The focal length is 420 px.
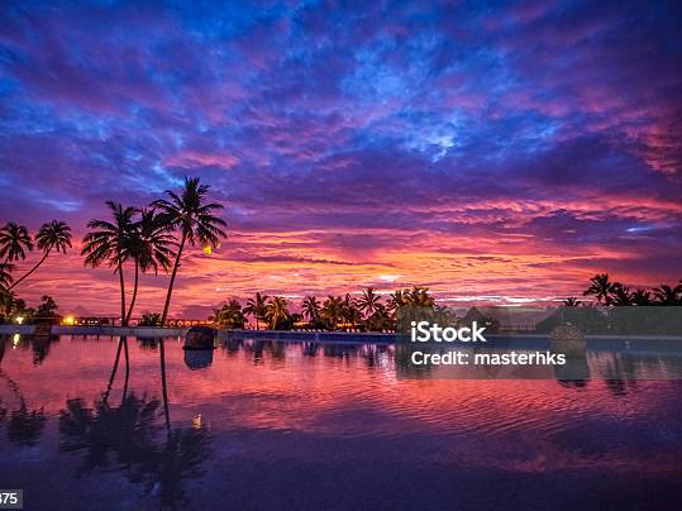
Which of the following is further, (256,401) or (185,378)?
(185,378)

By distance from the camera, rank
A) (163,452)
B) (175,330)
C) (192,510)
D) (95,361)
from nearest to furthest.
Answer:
1. (192,510)
2. (163,452)
3. (95,361)
4. (175,330)

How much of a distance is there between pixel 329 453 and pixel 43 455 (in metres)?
4.22

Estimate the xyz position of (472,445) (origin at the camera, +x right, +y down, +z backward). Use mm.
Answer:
(2251, 3279, -7270)

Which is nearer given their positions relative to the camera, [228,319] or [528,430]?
[528,430]

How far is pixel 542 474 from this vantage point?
6.00 m

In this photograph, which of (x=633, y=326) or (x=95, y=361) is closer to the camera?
(x=95, y=361)

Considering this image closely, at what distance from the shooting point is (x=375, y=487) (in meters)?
5.36

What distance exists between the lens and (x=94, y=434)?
279 inches

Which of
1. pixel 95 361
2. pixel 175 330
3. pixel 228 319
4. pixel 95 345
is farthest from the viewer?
pixel 228 319

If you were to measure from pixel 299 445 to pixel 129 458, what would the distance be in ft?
8.50

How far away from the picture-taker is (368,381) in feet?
49.6

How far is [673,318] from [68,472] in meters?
63.0

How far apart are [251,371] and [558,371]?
13889 millimetres

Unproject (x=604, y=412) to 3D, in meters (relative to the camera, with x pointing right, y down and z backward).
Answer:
(6.32, 3.81, -10.31)

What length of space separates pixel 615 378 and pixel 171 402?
1643 centimetres

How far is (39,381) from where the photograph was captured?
40.8 feet

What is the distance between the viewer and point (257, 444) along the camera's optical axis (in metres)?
6.95

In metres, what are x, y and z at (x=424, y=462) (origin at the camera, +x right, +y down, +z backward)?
(1.25, 3.12, -6.34)

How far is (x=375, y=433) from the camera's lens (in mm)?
7966

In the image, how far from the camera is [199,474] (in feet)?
18.1

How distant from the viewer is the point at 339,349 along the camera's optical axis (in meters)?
33.8

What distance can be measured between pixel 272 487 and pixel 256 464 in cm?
85
